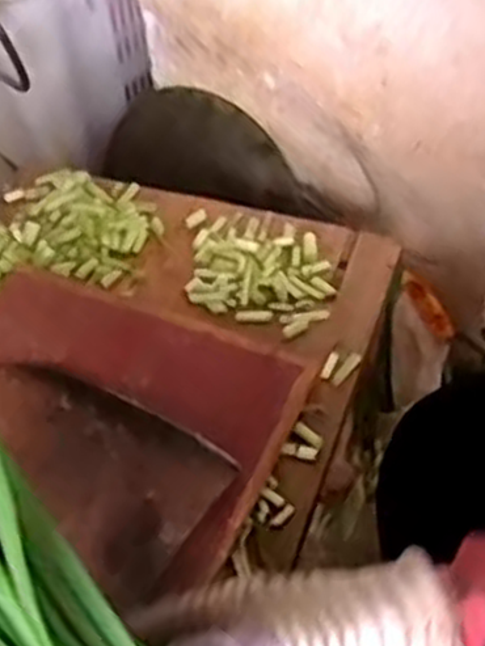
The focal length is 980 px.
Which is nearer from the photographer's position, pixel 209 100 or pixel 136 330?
pixel 136 330

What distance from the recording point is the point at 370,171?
0.81m

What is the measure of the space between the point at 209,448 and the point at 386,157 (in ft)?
0.97

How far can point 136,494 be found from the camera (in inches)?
24.45

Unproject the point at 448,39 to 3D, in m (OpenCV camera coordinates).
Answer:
(0.137, -0.186, 0.665)

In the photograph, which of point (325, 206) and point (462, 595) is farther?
point (325, 206)

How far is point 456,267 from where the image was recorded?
843mm

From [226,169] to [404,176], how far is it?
17.3 centimetres

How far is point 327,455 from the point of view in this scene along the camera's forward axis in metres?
0.66

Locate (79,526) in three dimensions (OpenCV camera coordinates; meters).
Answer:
(-0.103, 0.128, 0.611)

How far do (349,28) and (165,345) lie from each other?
262 millimetres

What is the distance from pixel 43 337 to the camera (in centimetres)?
70.4

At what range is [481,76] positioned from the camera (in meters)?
0.67

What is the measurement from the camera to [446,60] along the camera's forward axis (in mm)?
679

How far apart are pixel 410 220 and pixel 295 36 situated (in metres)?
0.18

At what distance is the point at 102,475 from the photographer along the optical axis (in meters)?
0.63

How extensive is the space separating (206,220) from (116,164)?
24.8 centimetres

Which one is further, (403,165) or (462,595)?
(403,165)

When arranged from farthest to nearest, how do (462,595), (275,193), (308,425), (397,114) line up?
(275,193) > (397,114) > (308,425) > (462,595)

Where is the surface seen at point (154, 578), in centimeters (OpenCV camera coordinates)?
(-5.3, 15.4, 58.4)

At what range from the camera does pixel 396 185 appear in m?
0.81

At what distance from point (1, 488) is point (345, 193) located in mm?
608

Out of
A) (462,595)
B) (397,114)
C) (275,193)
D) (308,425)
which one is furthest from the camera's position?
(275,193)
